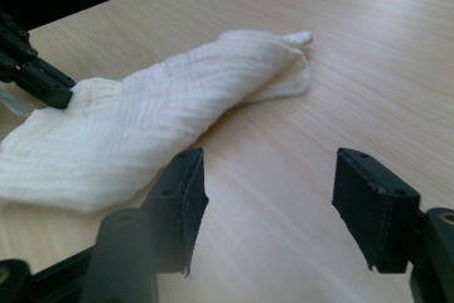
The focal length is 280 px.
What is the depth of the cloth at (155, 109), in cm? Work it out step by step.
Real size ≈ 23.1 cm
Edges: (8, 200), (277, 35)
Size in pixels = √((277 − 8)² + (200 − 35)²) = 316 px
Depth = focal length × real size / size in pixels = 280 × 23.1 / 316 = 20.5 cm
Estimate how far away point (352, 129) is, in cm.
20.8
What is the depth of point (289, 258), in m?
0.152
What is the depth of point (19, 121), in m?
0.262
